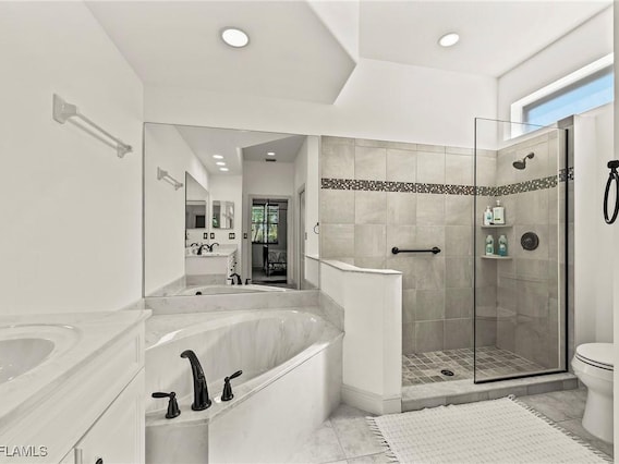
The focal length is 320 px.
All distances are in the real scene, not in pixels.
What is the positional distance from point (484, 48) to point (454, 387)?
271cm

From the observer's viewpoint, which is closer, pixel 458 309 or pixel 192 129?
pixel 192 129

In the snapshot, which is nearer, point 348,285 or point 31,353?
point 31,353

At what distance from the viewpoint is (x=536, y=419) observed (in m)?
1.84

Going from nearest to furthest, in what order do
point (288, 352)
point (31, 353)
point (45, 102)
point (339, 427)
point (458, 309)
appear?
point (31, 353)
point (45, 102)
point (339, 427)
point (288, 352)
point (458, 309)

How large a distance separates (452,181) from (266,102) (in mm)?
1849

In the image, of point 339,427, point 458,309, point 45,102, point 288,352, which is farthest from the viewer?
point 458,309

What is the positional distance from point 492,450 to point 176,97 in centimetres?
303

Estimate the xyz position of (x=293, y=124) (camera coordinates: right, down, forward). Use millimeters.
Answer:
(-127, -894, 2641)

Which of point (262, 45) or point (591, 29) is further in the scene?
point (591, 29)

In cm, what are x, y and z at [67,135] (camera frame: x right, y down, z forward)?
(-108, -43, 145)

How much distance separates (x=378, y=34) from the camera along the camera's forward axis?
8.21ft

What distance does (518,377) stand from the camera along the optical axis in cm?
230

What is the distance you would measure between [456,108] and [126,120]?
9.12ft

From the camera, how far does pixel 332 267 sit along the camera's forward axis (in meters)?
2.31

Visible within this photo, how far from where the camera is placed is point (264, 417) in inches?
55.7

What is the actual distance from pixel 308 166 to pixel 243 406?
189 centimetres

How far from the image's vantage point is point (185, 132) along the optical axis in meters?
2.51

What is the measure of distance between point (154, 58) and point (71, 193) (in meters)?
1.10

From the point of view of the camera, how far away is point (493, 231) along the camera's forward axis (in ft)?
8.42

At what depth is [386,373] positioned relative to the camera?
1.90 meters

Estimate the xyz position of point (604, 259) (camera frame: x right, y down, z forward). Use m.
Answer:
(2.14, 0.20, 2.22)

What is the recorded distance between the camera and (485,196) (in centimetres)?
258
